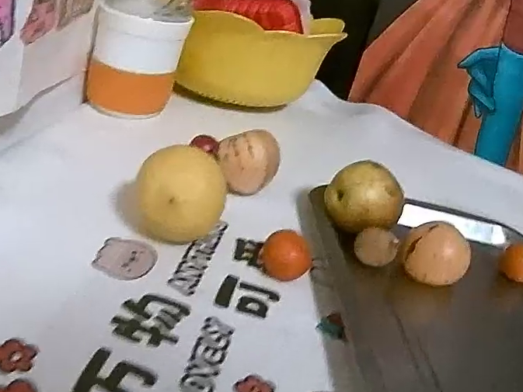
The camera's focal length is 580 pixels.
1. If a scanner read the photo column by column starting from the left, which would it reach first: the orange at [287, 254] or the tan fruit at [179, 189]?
the tan fruit
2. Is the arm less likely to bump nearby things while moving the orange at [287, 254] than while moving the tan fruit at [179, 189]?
yes
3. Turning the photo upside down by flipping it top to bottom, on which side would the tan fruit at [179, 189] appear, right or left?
left
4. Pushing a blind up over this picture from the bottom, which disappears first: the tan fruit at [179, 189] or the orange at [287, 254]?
the orange
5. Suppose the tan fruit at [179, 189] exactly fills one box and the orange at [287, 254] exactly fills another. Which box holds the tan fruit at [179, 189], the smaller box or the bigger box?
the bigger box
